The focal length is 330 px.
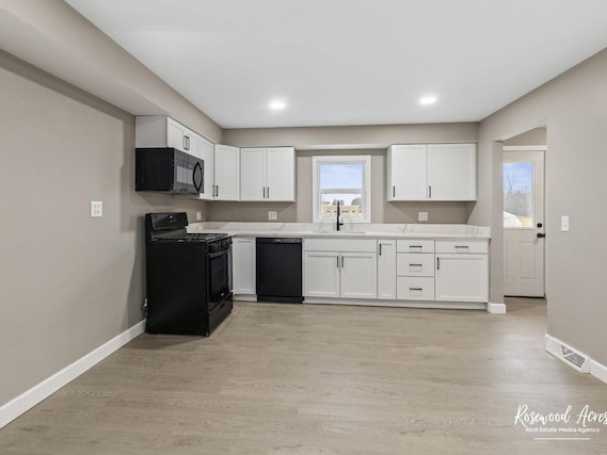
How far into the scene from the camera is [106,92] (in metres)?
2.46

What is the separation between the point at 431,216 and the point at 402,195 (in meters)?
0.59

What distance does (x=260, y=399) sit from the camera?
81.2 inches

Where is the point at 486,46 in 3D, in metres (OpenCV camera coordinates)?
(1.31, -1.30, 2.39)

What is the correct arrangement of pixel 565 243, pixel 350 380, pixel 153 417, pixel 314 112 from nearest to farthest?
1. pixel 153 417
2. pixel 350 380
3. pixel 565 243
4. pixel 314 112

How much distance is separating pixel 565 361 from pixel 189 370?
295 centimetres

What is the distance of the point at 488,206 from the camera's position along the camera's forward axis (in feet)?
13.4

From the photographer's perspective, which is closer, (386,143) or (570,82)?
(570,82)

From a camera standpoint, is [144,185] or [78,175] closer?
[78,175]

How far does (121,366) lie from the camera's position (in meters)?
2.47

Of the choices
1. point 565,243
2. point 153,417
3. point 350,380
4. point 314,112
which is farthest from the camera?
point 314,112

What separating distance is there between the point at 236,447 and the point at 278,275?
2.70m

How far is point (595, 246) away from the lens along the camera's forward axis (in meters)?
2.46

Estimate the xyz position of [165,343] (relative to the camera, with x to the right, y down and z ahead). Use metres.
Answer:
(-1.25, 1.06, 2.91)

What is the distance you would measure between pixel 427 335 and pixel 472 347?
16.1 inches

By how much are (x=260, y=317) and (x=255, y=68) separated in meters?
2.57

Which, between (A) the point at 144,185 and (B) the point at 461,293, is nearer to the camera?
(A) the point at 144,185

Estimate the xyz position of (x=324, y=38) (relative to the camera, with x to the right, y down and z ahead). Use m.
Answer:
(0.15, -1.31, 2.27)

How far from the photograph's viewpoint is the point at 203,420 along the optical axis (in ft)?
6.05

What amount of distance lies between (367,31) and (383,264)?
8.97 feet

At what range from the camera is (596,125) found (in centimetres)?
244

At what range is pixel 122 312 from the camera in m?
2.87

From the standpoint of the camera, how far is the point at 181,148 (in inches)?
134
